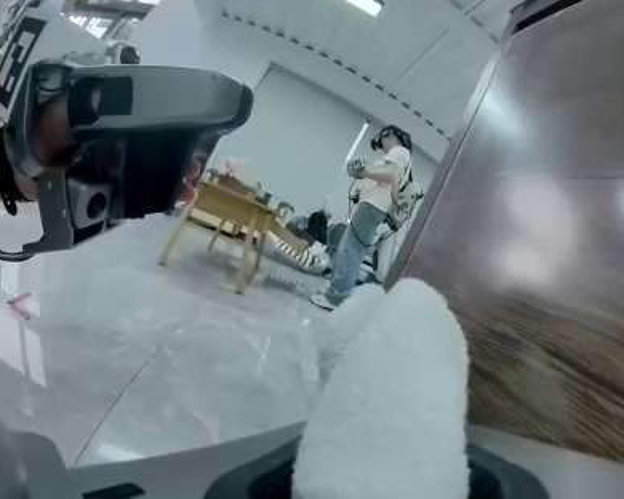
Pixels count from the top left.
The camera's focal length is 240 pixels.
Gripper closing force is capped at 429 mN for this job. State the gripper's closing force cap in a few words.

429 mN

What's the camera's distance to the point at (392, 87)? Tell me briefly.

Close to 3.51 m.

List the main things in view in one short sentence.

There is a fluffy white object, a dark gripper-like device, a wooden table, a person wearing a headset, and a brown wood-grain surface.

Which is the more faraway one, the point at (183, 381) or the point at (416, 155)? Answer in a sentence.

The more distant is the point at (416, 155).

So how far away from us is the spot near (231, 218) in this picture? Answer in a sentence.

That's 1.34 m.

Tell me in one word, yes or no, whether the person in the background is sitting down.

No

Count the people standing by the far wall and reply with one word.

One

